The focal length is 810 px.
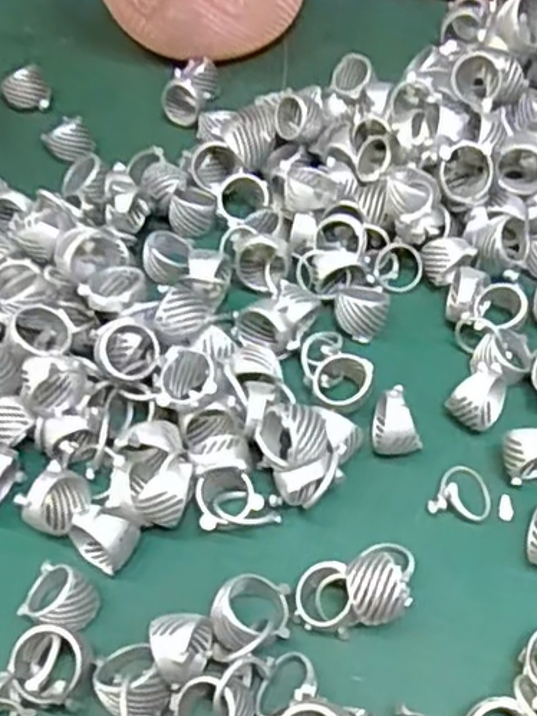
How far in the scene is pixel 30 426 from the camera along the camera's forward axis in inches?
12.50

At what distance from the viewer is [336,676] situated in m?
0.257

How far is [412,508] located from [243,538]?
0.210 ft

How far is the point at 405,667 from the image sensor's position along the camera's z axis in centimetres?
25.7

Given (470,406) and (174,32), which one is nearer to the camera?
(470,406)

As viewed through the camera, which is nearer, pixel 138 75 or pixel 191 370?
pixel 191 370

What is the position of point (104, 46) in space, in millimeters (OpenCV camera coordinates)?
(-90, -173, 509)

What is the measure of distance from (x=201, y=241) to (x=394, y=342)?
0.359 ft

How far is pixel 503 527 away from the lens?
286 millimetres

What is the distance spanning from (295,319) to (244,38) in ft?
0.687

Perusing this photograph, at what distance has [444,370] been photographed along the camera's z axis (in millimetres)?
334

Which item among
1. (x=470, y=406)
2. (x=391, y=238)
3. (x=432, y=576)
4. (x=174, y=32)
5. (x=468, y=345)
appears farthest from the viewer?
(x=174, y=32)

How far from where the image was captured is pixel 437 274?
14.19 inches

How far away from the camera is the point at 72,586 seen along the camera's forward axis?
0.274 metres

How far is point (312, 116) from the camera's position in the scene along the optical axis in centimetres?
41.0

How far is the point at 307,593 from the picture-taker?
26.9 centimetres

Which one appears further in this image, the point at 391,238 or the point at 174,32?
the point at 174,32

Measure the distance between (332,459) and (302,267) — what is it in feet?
0.369

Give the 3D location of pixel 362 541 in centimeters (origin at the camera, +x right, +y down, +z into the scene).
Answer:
(3.5, 6.8, 29.2)

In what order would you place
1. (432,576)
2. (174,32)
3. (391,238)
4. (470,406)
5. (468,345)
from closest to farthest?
(432,576), (470,406), (468,345), (391,238), (174,32)

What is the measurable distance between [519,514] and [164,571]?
132 mm

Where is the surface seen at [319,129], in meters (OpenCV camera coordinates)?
(0.027, -0.109, 0.415)

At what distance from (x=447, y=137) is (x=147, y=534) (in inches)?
8.14
